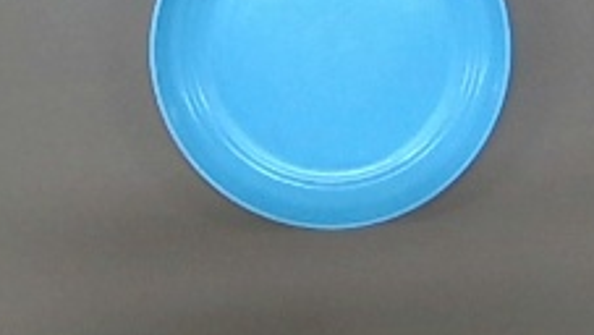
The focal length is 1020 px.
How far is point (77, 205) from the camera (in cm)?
59.0
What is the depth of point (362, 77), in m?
0.569
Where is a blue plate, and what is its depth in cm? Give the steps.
Pixel: (331, 14)
Edges: (150, 49), (508, 49)
Apparent size = 508 − 150 = 358 px
Actual size ≈ 19.5 cm
Depth = focal length × actual size ÷ apparent size = 1020 × 19.5 ÷ 358 = 55.6 cm
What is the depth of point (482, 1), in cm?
55.2
